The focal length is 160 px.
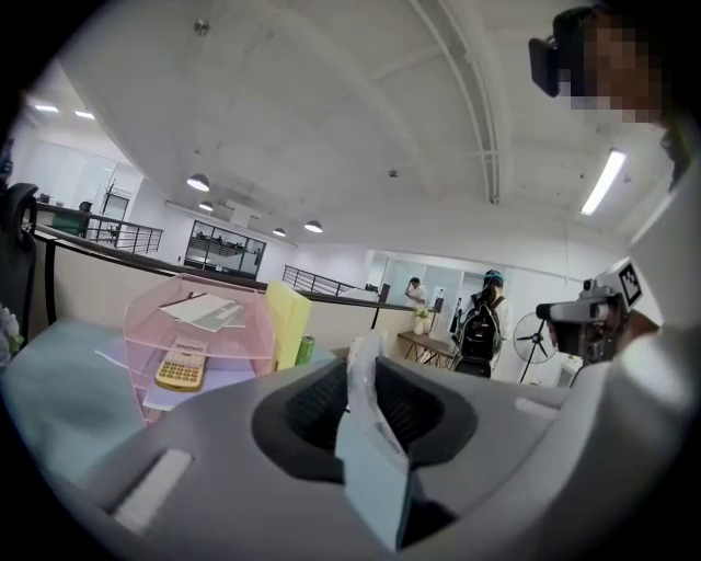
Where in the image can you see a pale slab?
[372,460]

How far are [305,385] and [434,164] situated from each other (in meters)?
3.673

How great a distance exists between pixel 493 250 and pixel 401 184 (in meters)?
2.437

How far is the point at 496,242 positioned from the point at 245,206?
7343mm

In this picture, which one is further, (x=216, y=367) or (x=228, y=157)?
(x=228, y=157)

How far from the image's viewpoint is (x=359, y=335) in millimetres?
1194

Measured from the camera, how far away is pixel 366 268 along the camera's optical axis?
15.271 ft

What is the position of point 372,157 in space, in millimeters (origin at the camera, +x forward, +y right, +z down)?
(2793, 386, -2357)

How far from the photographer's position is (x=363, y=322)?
3.945ft

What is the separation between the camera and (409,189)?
355.3 cm

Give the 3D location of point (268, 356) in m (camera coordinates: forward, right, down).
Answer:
(0.233, -0.135, 0.127)

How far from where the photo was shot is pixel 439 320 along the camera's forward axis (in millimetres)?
1823

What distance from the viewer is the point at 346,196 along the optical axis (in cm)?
450.8

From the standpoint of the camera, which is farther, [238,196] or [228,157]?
[238,196]

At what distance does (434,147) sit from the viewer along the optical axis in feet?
7.116

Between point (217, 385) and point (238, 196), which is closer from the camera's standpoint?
point (217, 385)

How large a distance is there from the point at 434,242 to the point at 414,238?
19.40 inches

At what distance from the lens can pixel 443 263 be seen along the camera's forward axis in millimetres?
4344
